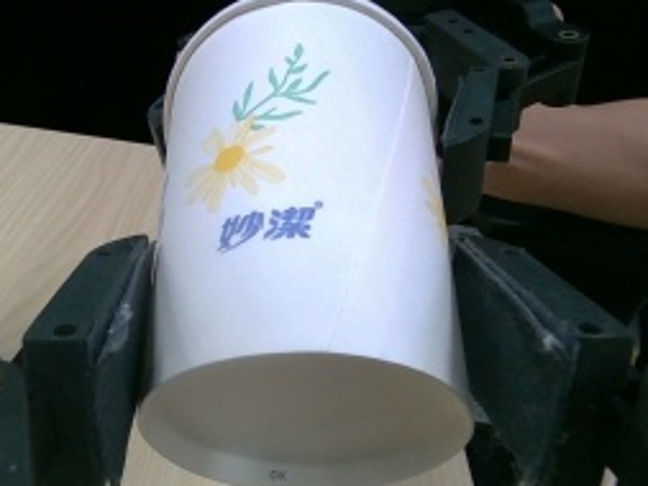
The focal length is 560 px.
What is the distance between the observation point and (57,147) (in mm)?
479

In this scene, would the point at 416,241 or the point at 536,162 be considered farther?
the point at 536,162

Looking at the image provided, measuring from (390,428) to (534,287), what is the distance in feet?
0.094

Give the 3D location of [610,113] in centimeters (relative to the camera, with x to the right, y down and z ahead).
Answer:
(18.3, -8.4, 38.4)

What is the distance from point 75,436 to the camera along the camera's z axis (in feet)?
0.214

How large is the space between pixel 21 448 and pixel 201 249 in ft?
0.114

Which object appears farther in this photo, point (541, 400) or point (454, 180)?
point (454, 180)

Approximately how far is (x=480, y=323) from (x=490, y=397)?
0.011 meters

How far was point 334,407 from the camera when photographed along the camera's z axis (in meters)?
0.079

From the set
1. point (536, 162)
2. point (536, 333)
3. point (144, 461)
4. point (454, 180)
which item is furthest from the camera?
point (536, 162)

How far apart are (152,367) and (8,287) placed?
295 mm

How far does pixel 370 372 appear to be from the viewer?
71 mm

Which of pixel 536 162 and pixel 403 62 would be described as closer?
pixel 403 62

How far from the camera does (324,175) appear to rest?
0.079m

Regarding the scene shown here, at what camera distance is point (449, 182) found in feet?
0.423

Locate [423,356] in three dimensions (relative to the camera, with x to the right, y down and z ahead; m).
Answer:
(0.012, 0.015, 0.073)

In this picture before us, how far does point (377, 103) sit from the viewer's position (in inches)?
3.59

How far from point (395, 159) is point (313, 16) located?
30 millimetres

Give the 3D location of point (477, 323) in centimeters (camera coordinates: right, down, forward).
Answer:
(2.3, 1.3, 9.0)

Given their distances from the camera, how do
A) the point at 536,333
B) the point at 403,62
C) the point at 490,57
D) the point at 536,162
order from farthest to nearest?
the point at 536,162 → the point at 490,57 → the point at 403,62 → the point at 536,333

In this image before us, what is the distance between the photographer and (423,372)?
0.238 feet

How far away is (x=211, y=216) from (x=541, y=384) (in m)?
0.050

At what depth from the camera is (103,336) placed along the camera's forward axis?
0.069m
